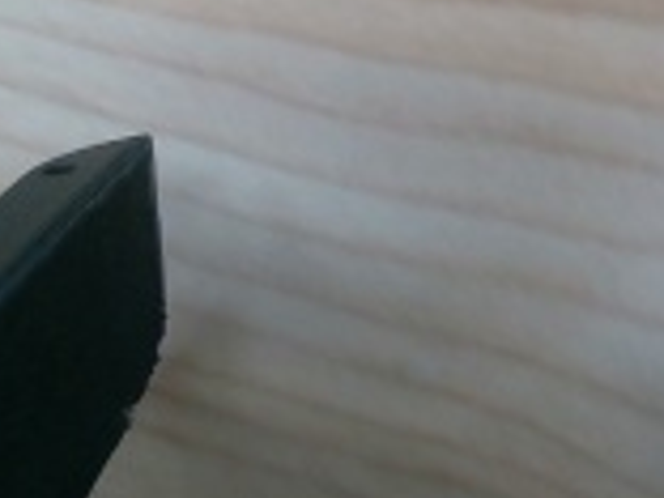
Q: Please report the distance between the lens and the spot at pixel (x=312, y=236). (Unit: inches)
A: 4.5 inches
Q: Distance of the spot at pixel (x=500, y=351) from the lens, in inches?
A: 4.2 inches
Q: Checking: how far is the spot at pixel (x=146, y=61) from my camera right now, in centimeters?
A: 12.5 centimeters
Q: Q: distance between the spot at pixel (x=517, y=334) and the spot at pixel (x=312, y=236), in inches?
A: 1.1 inches
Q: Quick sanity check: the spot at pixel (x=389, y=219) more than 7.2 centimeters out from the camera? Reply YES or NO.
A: YES
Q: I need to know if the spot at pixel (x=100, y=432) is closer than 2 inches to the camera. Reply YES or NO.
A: NO
